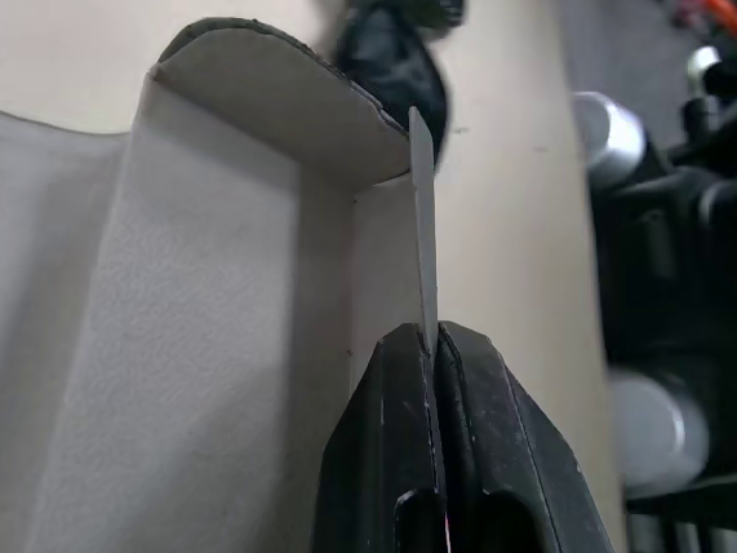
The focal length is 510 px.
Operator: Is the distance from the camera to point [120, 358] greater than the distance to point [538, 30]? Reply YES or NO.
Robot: NO
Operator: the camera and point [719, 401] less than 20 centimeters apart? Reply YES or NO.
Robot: NO
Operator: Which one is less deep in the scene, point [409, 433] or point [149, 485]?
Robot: point [409, 433]
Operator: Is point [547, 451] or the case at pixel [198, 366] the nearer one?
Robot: point [547, 451]
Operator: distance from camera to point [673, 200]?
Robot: 32.7 centimeters
